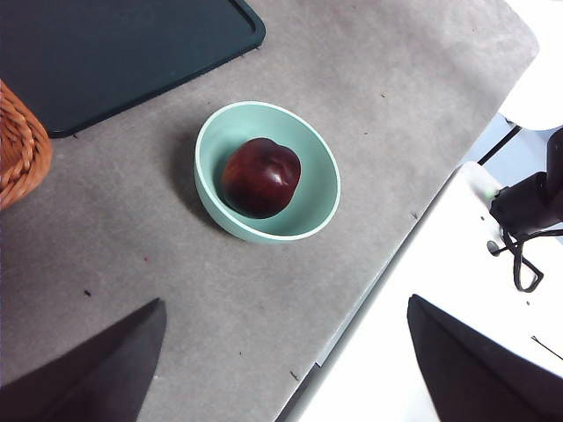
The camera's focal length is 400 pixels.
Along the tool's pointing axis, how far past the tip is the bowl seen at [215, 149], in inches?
8.9in ahead.
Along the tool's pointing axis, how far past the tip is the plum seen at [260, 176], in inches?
7.3in ahead.
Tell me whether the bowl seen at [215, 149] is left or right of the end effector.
Easy: left.
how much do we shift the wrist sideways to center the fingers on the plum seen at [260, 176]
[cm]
Maybe 2.2cm to the left.
